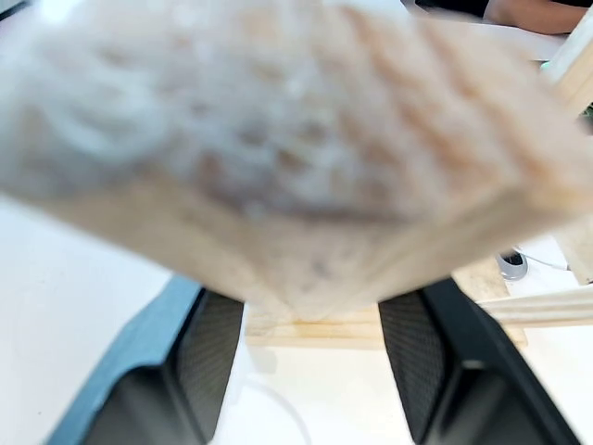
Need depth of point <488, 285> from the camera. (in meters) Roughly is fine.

Estimated at 0.25 m.

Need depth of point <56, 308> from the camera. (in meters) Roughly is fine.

Estimated at 0.22 m.

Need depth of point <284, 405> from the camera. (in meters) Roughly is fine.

Estimated at 0.20 m.

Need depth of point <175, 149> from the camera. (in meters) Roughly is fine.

Estimated at 0.05 m.

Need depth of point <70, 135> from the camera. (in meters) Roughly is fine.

Estimated at 0.05 m.

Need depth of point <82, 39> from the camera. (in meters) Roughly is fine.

Estimated at 0.05 m.

